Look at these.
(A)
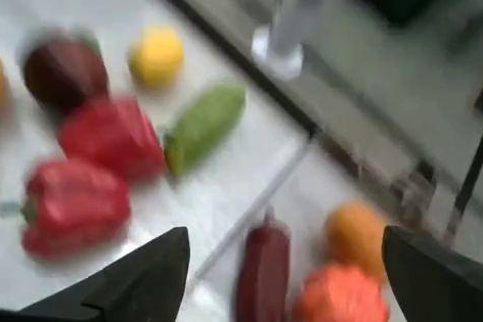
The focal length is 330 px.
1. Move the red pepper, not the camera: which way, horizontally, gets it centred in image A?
right
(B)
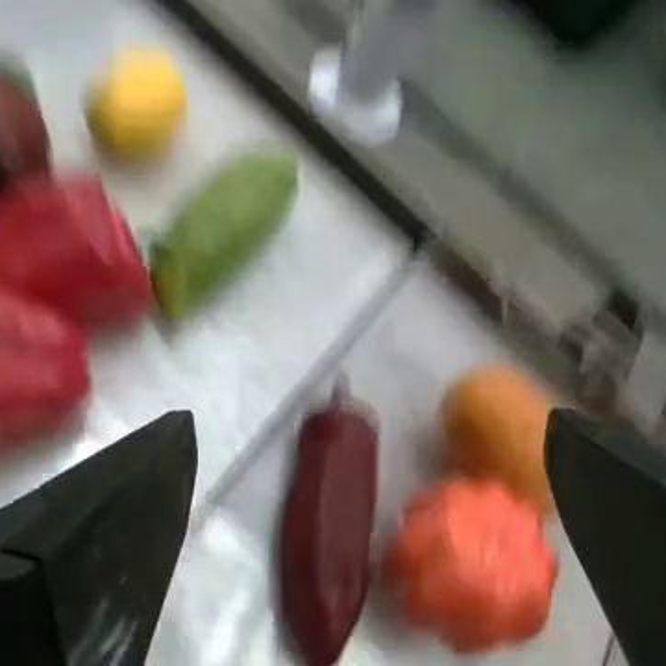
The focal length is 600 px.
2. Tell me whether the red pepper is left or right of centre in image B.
left
